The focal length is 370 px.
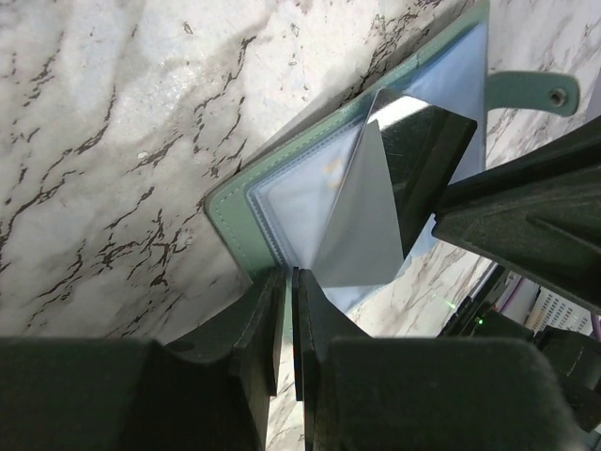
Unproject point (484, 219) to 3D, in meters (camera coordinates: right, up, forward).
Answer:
(0.074, 0.004, 0.150)

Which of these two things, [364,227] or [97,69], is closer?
[97,69]

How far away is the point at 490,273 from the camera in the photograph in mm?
447

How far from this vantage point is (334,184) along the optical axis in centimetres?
15.0

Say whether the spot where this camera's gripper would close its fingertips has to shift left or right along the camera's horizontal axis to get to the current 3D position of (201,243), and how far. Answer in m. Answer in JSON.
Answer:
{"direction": "left", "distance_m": 0.027}

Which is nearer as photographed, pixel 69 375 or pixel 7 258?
pixel 69 375

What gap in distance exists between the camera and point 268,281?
130 millimetres

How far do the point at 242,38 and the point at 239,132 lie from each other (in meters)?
0.027

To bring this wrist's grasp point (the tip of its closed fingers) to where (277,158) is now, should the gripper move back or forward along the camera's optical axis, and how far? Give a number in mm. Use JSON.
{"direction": "back", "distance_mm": 21}

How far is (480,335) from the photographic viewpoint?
419 mm

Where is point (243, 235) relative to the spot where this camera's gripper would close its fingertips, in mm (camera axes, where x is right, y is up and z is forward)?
(-15, 17, -17)

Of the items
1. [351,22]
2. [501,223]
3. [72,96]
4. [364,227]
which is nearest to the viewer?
[72,96]

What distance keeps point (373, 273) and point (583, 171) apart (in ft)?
0.335

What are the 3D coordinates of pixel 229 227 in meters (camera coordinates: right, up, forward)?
(-0.025, 0.001, 0.126)

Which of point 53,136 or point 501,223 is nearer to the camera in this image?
point 53,136

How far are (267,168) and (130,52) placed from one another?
0.178 ft

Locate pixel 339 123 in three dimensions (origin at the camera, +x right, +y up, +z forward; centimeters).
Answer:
(1.4, 4.1, 14.2)

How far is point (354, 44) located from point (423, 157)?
6.3cm

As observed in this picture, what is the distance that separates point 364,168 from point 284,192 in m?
0.043

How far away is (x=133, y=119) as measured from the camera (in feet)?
0.302

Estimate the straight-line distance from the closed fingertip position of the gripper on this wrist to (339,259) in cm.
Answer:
3.4

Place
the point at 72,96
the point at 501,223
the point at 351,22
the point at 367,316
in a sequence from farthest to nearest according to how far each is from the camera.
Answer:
the point at 367,316 > the point at 501,223 > the point at 351,22 > the point at 72,96

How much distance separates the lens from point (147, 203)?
0.341ft

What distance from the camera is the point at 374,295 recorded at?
235mm

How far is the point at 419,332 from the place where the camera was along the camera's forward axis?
0.337 m

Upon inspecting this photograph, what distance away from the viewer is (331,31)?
4.89 inches
